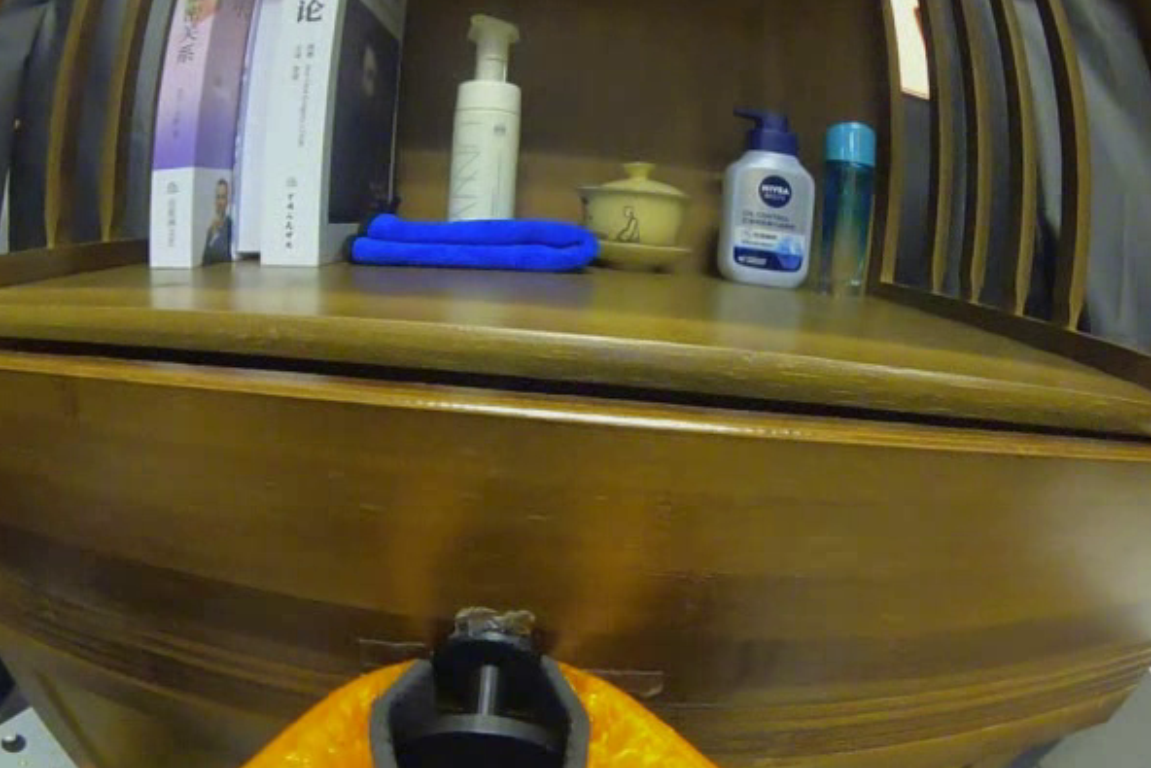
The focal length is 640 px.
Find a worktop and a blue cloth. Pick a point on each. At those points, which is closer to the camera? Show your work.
Worktop: at (562, 339), depth: about 15.9 cm
Blue cloth: at (475, 236), depth: about 33.0 cm
Depths: 15.9 < 33.0
Closer to the camera: worktop
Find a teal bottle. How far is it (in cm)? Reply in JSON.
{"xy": [848, 203], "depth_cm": 35.7}
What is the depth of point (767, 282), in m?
0.383
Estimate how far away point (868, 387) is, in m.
0.146
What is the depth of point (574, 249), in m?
0.333
